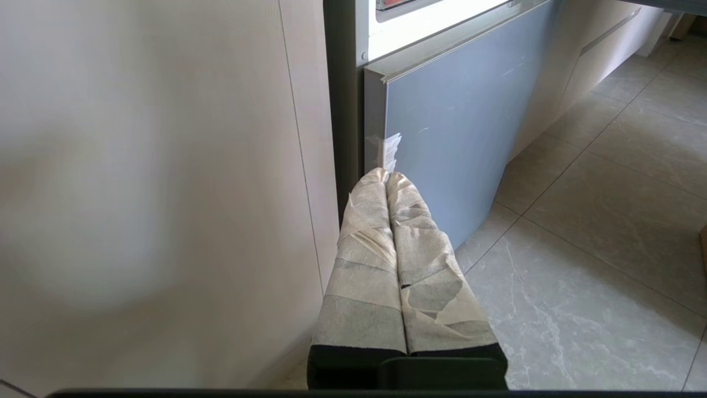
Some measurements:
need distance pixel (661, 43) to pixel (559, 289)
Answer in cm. about 225.4cm
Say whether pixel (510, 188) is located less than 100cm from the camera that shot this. no
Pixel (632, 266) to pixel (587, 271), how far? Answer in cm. about 16.0cm
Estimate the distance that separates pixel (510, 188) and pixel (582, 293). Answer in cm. about 48.8cm
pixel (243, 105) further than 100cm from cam no
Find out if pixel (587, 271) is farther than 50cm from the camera yes
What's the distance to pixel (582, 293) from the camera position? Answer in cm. about 114.2cm
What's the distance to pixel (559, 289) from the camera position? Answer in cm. about 115.3cm
